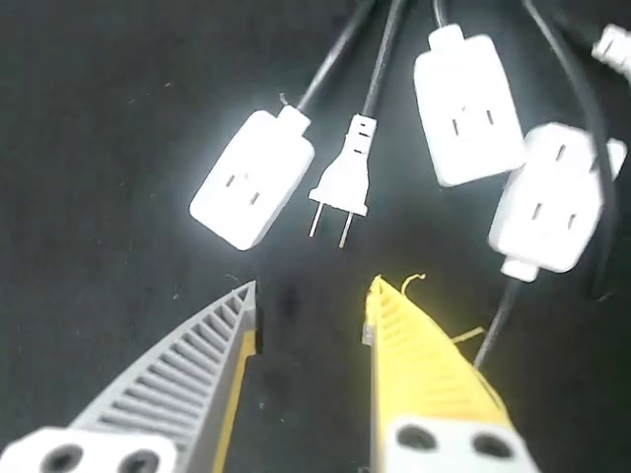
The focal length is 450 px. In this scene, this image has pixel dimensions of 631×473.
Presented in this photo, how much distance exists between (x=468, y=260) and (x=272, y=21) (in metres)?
0.118

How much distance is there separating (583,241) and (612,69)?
0.062 meters

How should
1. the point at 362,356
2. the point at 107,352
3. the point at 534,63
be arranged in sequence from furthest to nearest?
the point at 107,352 → the point at 362,356 → the point at 534,63

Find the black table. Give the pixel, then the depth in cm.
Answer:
(99, 296), 20.1 cm

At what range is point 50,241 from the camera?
0.205 meters

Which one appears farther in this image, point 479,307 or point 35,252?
point 35,252

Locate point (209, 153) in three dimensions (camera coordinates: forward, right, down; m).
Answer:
(0.189, -0.040, -0.033)

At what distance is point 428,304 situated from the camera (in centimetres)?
17.5

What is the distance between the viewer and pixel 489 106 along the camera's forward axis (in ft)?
0.471

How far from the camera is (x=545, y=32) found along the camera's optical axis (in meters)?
0.149

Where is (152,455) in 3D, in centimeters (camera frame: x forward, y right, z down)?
(7.0, -2.4, 3.5)

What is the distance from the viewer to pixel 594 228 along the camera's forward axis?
14.5 centimetres

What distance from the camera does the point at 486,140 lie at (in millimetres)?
145

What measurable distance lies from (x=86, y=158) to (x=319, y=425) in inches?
6.05

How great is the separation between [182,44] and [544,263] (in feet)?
0.527

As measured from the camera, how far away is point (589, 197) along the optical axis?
0.467ft

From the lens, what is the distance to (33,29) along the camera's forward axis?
19.4cm

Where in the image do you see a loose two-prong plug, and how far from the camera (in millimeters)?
(342, 187), 162 millimeters

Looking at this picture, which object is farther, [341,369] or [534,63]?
[341,369]
